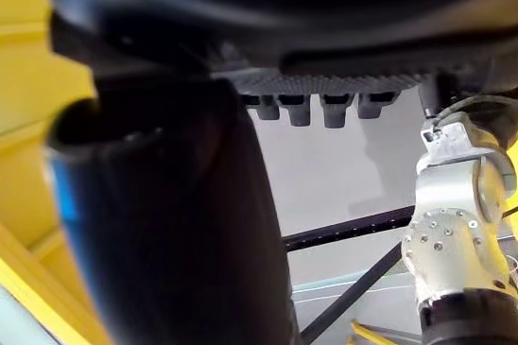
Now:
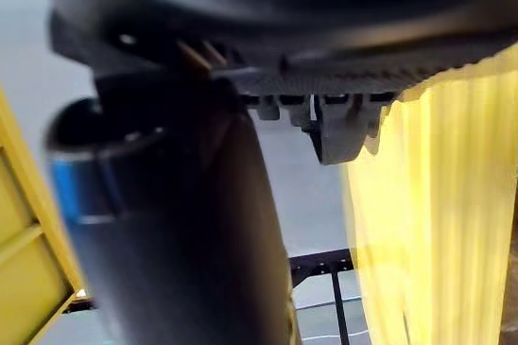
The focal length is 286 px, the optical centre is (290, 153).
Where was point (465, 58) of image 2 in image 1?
on the gripper
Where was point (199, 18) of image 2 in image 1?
on the gripper
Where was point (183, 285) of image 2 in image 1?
on the gripper
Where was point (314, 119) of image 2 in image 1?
on the gripper
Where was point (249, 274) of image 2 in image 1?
on the gripper
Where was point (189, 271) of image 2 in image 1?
on the gripper
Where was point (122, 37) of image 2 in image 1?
on the gripper
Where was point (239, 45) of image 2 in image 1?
on the gripper
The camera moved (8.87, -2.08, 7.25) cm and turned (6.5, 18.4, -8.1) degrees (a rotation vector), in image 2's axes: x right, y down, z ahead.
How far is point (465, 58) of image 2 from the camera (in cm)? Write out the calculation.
Match in image 1: it moves with the camera, so can't triangulate
Depth by eye ~ 6.2 cm
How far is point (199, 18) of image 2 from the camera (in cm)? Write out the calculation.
Match in image 1: it moves with the camera, so can't triangulate
Depth by eye ~ 5.0 cm
